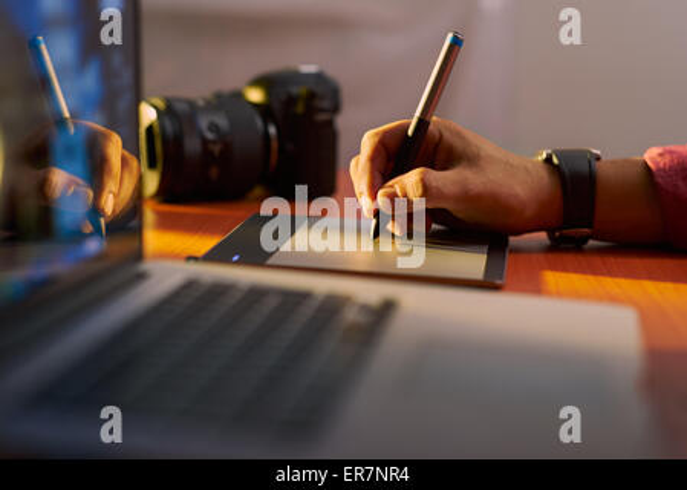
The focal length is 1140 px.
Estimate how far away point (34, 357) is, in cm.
48.8
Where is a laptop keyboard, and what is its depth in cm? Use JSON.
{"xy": [227, 360], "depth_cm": 49.7}
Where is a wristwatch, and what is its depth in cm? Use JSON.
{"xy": [574, 193], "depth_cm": 74.7}
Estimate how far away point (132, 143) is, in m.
0.629
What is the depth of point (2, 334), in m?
0.508
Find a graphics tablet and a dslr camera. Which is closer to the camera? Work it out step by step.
Graphics tablet: at (363, 251), depth ≈ 70.1 cm
Dslr camera: at (244, 140), depth ≈ 86.6 cm
Depths: 70.1 < 86.6
Closer to the camera: graphics tablet
